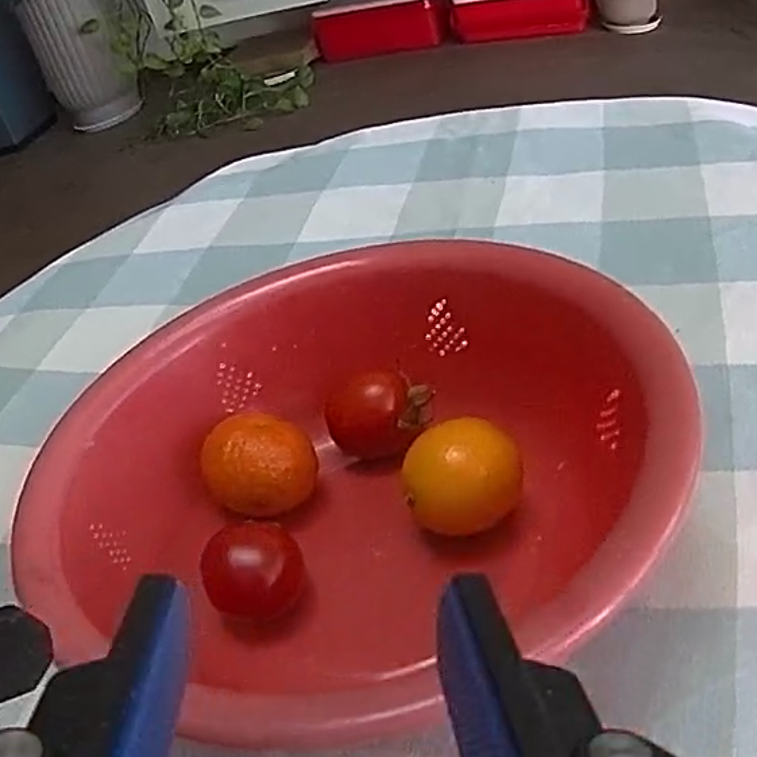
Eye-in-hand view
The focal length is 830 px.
If the red bowl seen at (535, 343) were knocked straight sideways toward the farther of the photo's left and right edges, which edge would it head for, right or left?
=> left
As the camera sees it, on which side, right or left, is the orange fruit seen at (459, 471) free to be touched without a sideways swipe also catching the large orange seen at (257, 464)?
=> right
If the wrist rolled 180 degrees so the camera is upside down, would the orange fruit seen at (459, 471) show up to the left or right of the large orange seen at (257, 464)?
=> left
Where should a text box go to avoid covering the red bowl seen at (535, 343), right or left?
=> left
